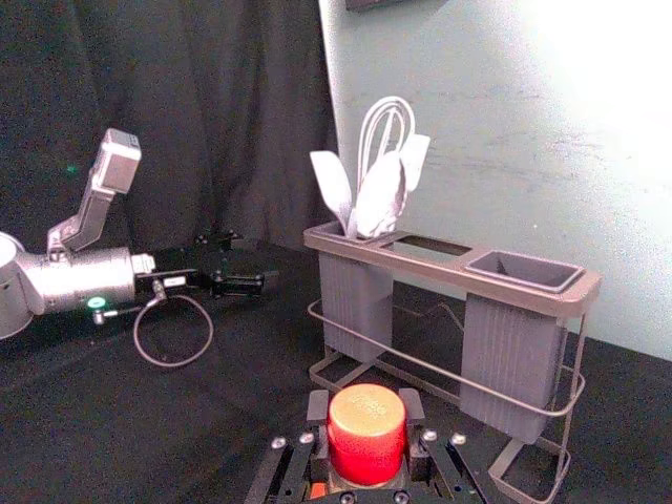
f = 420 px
Query: Depth to the spot at pixel (x=251, y=323), please. Measure in cm.
Result: 54.6
Query: Depth to the cap at (x=368, y=432), please. Measure in cm.
Result: 13.2
Query: Depth to the spot at pixel (x=354, y=306), please. Measure in cm.
Result: 37.5
Query: Depth to the spot at pixel (x=440, y=213), please. Measure in cm.
Result: 91.9
Query: Depth to the spot at pixel (x=390, y=310), please. Measure in cm.
Result: 39.3
Query: Depth to the spot at pixel (x=537, y=401), please. Measure in cm.
Result: 27.4
Query: I wonder if the spot at pixel (x=562, y=303) is further away from the camera than the spot at pixel (x=122, y=245). Return a boolean.
Result: false
